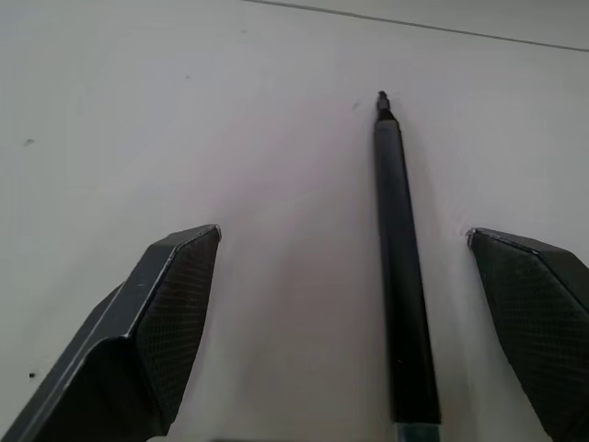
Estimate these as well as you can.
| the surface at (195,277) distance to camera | 8.0 centimetres |
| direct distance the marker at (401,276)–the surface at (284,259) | 3.4 centimetres |
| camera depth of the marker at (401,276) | 9.9 centimetres |
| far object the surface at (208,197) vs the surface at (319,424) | The surface at (208,197) |
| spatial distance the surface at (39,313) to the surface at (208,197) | 5.9 centimetres |
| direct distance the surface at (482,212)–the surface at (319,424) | 7.9 centimetres |
